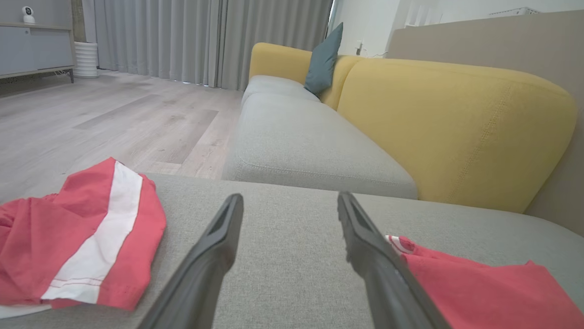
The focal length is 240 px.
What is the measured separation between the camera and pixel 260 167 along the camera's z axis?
0.611 m

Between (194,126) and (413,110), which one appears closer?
(413,110)

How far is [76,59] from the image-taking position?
2.315 meters

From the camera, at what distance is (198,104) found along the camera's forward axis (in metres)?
2.390

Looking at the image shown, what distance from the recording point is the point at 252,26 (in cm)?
331.0

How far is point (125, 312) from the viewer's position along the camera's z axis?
0.627 ft

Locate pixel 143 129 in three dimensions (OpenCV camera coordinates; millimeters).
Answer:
(-970, -230, 1568)

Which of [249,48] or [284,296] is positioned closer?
[284,296]

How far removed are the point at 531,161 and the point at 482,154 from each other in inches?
5.71

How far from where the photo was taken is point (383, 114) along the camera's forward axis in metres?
1.037

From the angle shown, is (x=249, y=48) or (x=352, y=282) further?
(x=249, y=48)

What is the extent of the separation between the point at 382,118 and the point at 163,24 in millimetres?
3352

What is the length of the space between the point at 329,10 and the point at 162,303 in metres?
3.938

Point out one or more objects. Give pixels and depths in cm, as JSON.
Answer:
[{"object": "yellow backrest", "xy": [457, 124], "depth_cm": 65.8}, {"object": "teal pillow", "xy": [324, 59], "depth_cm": 182.2}]

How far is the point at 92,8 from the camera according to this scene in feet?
9.590

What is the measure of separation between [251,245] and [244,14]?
11.979 feet

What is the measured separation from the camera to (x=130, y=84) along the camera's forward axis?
2.716 m

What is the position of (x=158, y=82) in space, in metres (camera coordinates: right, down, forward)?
(-1.689, -1.040, 3.066)
